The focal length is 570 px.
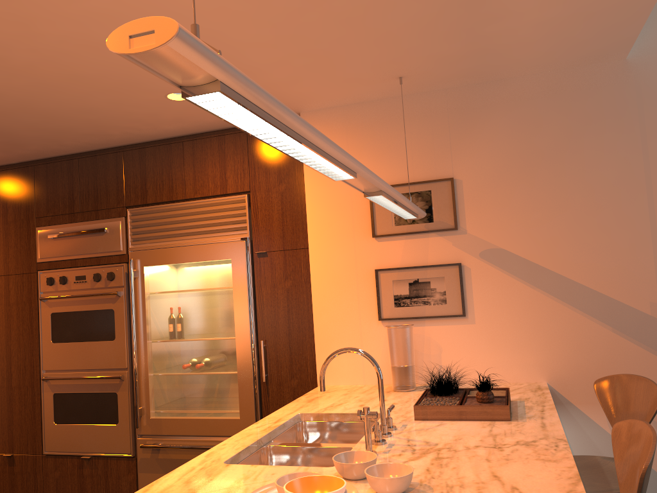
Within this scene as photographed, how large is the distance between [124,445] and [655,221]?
11.5 feet

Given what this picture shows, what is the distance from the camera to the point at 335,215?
344cm

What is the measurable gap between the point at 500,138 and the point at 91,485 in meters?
3.51

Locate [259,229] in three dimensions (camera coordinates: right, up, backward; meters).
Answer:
(-0.44, 0.11, -3.63)

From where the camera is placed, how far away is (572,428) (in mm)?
2988

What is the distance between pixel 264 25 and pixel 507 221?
65.6 inches

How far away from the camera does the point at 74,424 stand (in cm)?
397

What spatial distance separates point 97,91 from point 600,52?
8.50ft

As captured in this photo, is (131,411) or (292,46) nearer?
(292,46)

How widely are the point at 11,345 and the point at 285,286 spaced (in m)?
2.21

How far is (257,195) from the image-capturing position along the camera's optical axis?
3.65 m

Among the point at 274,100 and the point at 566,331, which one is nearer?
the point at 274,100

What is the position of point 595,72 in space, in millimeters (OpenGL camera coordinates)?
(1428, 927, -3040)

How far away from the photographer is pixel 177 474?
1.88m

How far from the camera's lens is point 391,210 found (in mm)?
2614

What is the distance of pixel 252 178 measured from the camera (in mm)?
3662

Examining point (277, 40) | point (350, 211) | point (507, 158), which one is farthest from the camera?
point (350, 211)

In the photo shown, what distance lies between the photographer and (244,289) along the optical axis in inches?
142

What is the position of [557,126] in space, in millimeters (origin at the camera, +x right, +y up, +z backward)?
(1244, 649, -3085)

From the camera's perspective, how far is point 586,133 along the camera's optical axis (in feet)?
9.97

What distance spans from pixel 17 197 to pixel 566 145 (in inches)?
149

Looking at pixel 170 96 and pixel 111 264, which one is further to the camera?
pixel 111 264

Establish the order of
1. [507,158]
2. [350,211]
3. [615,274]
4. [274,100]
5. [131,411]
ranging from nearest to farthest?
[274,100] → [615,274] → [507,158] → [350,211] → [131,411]
